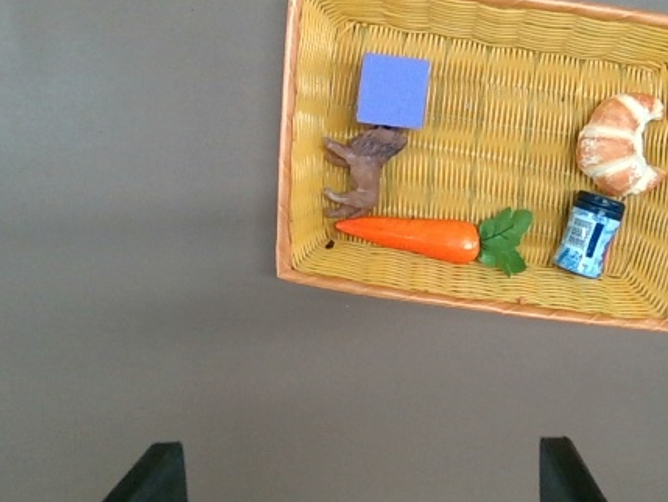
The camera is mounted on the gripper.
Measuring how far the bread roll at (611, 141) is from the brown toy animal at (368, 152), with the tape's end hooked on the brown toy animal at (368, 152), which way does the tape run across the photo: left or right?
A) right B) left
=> A)
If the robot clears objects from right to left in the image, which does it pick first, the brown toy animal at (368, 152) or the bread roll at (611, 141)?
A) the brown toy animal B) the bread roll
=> B)
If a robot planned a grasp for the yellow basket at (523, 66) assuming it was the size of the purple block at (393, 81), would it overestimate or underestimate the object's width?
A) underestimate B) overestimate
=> A)
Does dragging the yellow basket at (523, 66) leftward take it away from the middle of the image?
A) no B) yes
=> A)
